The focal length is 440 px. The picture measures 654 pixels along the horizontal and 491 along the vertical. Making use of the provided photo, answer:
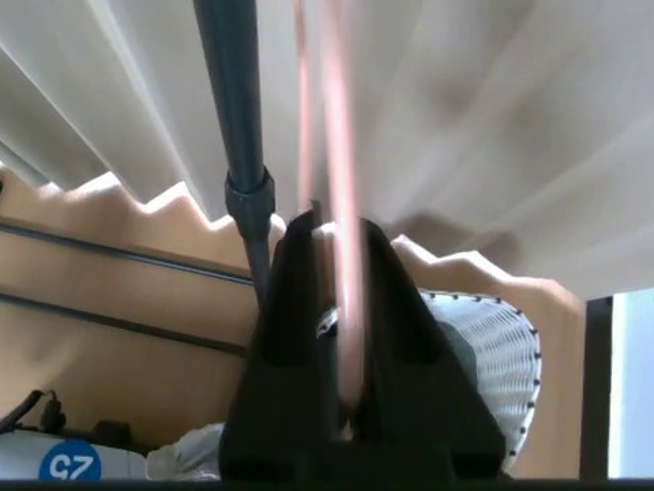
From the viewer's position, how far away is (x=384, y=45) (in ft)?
1.495

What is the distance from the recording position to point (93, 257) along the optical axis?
3.177ft

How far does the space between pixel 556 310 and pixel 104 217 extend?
43.13 inches

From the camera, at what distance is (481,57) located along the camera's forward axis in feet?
1.568

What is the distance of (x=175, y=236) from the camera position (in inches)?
39.36

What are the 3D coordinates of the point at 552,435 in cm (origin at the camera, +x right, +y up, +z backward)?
(50.8, -43.0, -102.6)

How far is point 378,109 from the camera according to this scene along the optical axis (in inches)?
22.51

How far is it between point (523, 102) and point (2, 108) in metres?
0.741

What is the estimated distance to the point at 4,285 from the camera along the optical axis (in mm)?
931

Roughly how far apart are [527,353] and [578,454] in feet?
1.755

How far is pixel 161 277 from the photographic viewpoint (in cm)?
97.7

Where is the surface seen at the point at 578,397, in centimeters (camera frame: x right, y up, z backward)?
(57.8, -35.1, -105.0)

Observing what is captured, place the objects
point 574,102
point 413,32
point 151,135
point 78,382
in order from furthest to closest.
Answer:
1. point 78,382
2. point 151,135
3. point 574,102
4. point 413,32

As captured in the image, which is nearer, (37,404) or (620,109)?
(620,109)

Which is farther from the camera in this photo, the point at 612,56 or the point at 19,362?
the point at 19,362

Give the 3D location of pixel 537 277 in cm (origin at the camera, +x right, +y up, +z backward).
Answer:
(50.0, -7.7, -108.5)

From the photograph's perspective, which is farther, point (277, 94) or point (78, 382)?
point (78, 382)

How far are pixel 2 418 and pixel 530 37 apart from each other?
1126 mm

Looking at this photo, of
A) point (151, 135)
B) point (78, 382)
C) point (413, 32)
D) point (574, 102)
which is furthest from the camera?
point (78, 382)

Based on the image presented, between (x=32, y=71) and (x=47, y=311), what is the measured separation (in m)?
0.606

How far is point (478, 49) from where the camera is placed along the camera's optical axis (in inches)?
18.34

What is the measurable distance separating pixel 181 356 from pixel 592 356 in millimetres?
931

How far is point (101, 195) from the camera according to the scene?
3.270 feet
